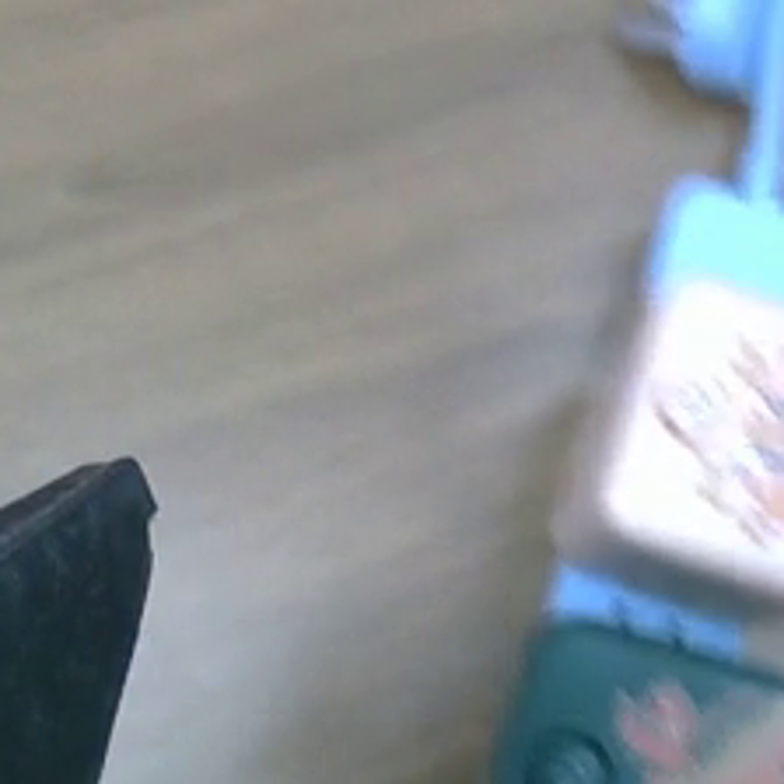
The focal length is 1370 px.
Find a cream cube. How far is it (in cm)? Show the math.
Location: (743, 453)
Endpoints: (704, 588), (782, 305)
Span in pixels = sqrt((782 - 704)^2 + (588 - 305)^2) = 294 px
Physical span: about 6.0 cm
Depth = focal length * physical span / span in pixels = 1370 * 6.0 / 294 = 28.0 cm
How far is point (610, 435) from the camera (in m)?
0.285
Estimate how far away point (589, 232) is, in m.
0.369
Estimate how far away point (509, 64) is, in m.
0.378
